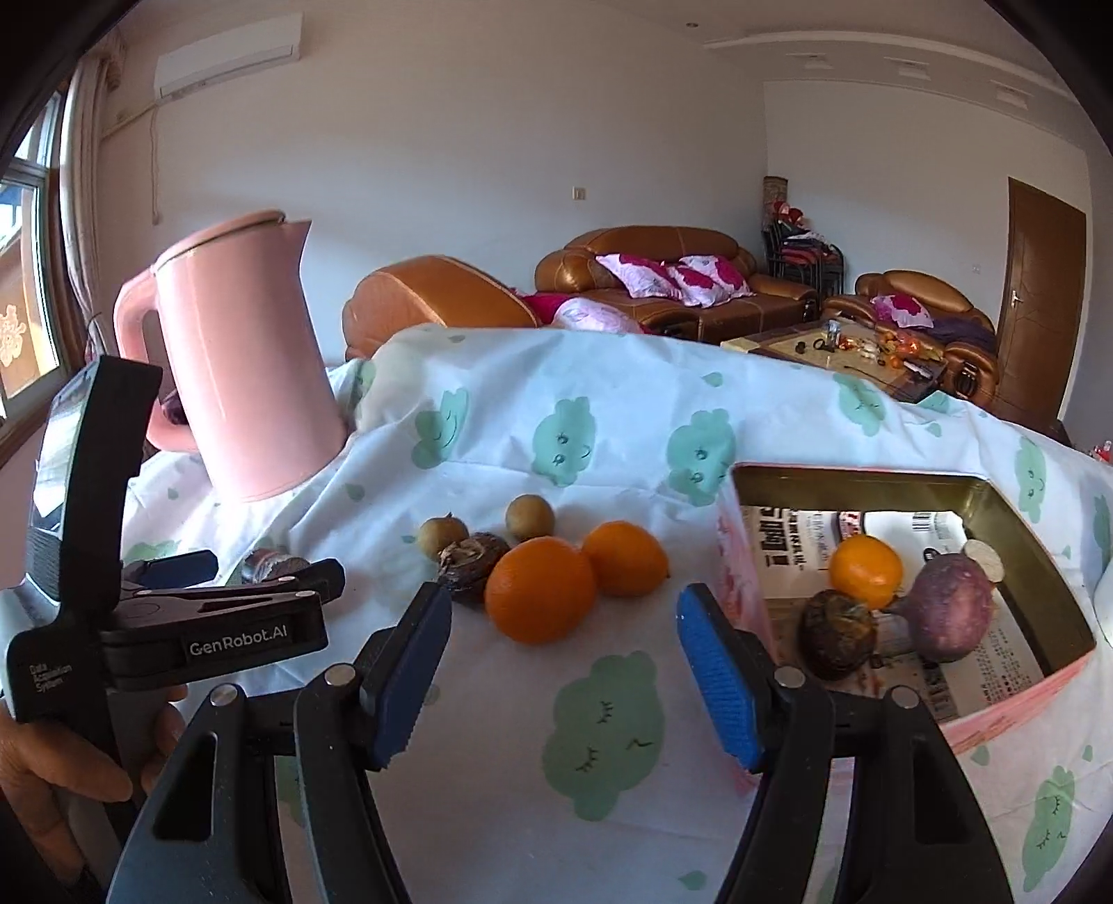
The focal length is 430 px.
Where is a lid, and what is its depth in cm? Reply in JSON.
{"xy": [261, 218], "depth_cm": 20.6}
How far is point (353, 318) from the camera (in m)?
1.55
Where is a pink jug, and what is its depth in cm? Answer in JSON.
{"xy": [257, 397], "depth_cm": 25.3}
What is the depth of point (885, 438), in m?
0.22
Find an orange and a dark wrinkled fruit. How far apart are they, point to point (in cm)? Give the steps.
Orange: at (539, 591), depth ~ 15.7 cm
Dark wrinkled fruit: at (836, 635), depth ~ 13.7 cm
Offset in the image plane ~ 12.0 cm
Depth offset = 15.7 - 13.7 = 2.0 cm
Total distance = sqrt(offset in the image plane**2 + depth offset**2) = sqrt(12.0**2 + 2.0**2) = 12.2 cm
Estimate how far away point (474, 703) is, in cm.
15.1
